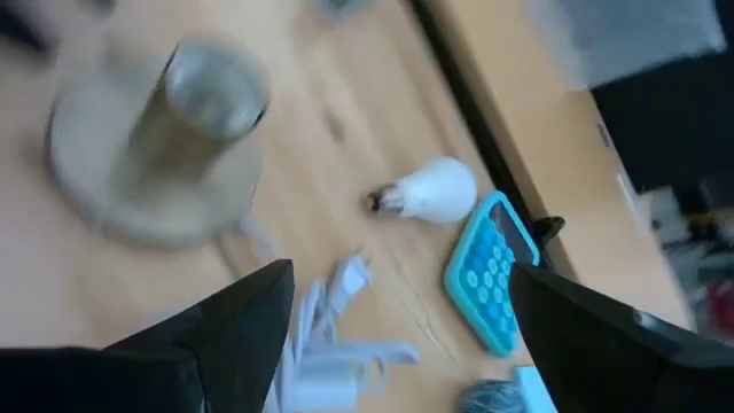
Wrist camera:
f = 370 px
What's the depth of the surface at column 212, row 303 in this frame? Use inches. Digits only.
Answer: 2.9
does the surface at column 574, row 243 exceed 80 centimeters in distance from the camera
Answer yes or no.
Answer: No
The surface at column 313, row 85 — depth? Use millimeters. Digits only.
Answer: 310
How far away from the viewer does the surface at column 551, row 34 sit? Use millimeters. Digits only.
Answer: 815
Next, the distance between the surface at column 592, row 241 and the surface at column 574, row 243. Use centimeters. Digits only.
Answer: 9.4
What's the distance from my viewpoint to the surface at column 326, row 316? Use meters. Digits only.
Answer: 0.243
